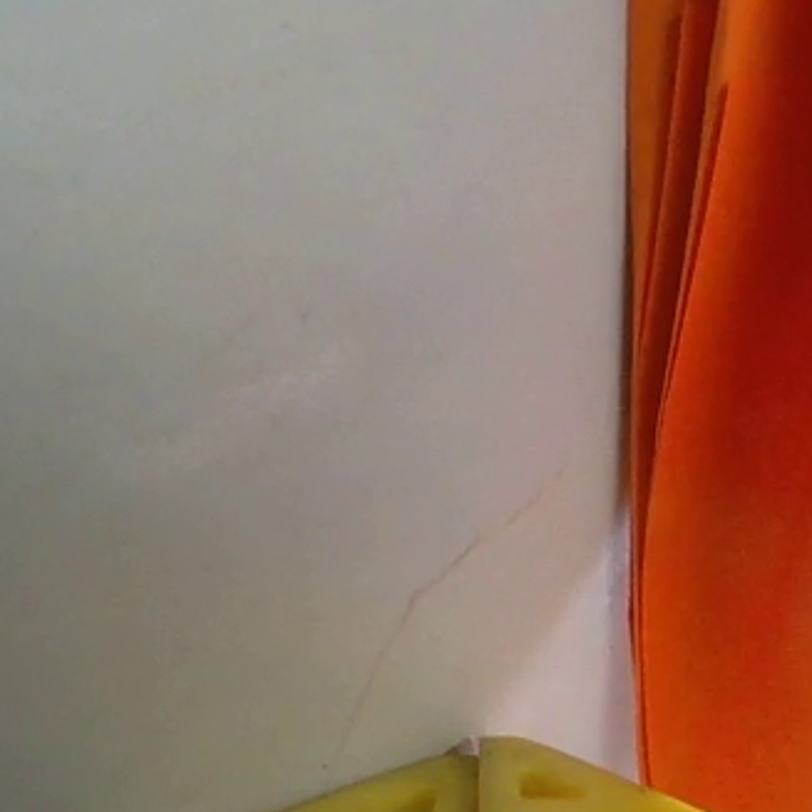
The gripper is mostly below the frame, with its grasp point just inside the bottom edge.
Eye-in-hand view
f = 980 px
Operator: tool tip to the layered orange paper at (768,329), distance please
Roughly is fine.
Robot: 2 inches
